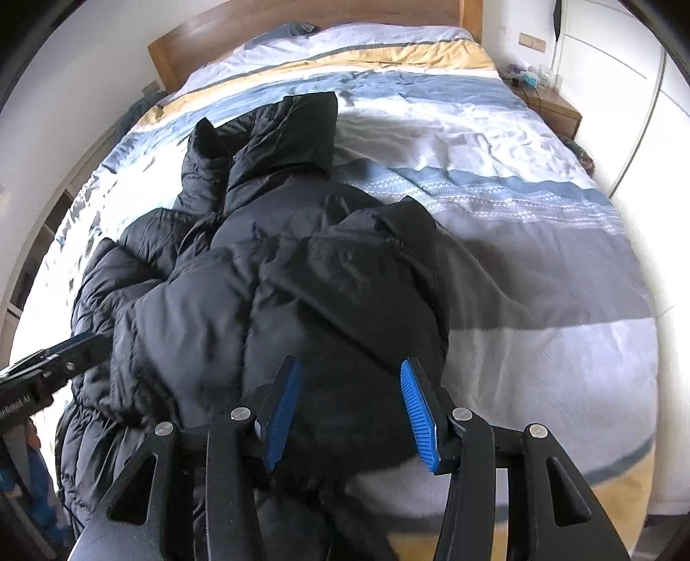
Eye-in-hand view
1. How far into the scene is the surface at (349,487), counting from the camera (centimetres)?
18.1 centimetres
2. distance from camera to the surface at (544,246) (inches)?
10.9 inches
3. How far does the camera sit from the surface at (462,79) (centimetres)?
60.0 centimetres
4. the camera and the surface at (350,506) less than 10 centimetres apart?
no
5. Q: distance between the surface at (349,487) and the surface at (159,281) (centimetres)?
30.4 centimetres
